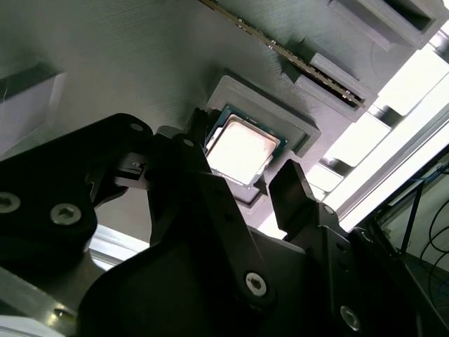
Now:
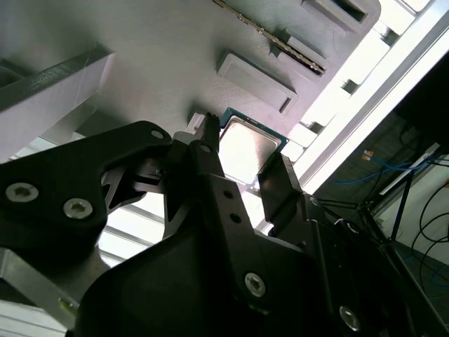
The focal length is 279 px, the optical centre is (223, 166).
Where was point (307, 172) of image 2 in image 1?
hidden
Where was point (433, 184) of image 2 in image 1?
[443, 194]
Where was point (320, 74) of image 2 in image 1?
[356, 106]
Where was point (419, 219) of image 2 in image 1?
[428, 229]
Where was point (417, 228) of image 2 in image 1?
[427, 238]
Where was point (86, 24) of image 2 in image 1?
[21, 34]
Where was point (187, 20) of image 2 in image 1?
[164, 27]
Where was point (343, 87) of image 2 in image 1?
[379, 116]
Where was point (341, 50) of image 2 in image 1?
[381, 70]
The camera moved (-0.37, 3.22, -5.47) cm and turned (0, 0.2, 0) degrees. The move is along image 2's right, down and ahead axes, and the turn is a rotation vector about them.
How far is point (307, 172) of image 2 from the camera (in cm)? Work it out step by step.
Match in image 1: hidden, so can't triangulate
Depth ~ 25.4 cm
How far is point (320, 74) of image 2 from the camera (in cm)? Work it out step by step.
Match in image 1: (356, 106)
Lens distortion: small
Corrected for the turn = (356, 106) rotated by (0, -0.2, 0) degrees = (355, 106)
Parallax in x = 355 - 320 = 35 px
Pixels from centre = 355 - 223 = 132 px
Depth = (focal length * move right - pixels from centre * move ahead) / parallax = (279 * (-0.37) - 132 * (-5.47)) / 35 = (-103.23 - (-722.04)) / 35 = 618.81 / 35 = 17.7 cm
